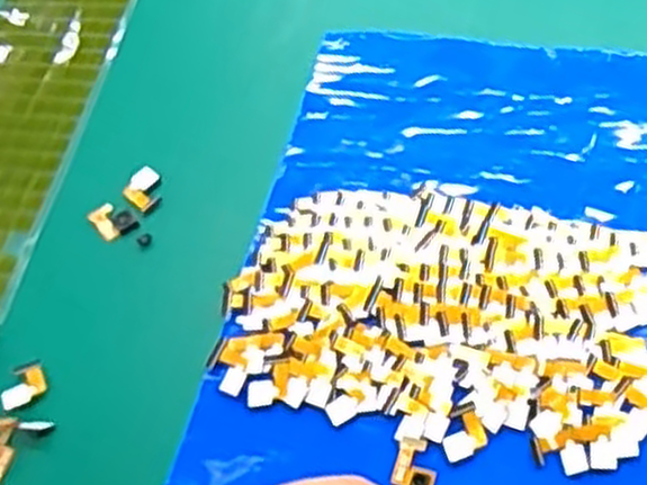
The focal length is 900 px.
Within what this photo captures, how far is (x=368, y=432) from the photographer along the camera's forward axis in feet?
1.045

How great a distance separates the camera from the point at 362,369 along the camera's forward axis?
0.327 metres

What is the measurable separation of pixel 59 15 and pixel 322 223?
0.193 metres

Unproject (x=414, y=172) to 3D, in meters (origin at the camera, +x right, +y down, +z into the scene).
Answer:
(0.038, -0.029, 0.373)

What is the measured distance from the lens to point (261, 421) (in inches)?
13.07

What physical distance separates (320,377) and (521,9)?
0.639 feet

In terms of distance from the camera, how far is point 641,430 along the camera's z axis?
11.58 inches

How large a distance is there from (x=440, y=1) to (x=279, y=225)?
0.138 metres

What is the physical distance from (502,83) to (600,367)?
0.140m

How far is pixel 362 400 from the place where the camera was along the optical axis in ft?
1.060

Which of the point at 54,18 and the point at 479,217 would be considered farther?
the point at 54,18

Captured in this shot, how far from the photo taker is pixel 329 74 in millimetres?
408

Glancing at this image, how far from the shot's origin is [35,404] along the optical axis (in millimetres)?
353

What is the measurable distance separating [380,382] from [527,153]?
0.114 metres

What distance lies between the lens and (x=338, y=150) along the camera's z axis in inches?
15.17

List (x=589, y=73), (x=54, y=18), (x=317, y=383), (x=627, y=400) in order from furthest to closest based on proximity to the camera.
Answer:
(x=54, y=18) > (x=589, y=73) > (x=317, y=383) > (x=627, y=400)

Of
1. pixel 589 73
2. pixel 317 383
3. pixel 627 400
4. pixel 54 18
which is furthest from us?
pixel 54 18

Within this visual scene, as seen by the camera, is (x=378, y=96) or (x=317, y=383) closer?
(x=317, y=383)

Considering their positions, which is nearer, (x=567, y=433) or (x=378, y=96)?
(x=567, y=433)

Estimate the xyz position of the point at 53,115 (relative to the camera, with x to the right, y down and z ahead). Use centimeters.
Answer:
(-11.7, -5.7, 42.8)

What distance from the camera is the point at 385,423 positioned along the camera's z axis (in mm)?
319

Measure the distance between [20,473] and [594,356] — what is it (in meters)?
0.203

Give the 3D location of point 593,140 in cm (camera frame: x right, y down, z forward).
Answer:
(11.2, -4.2, 35.8)
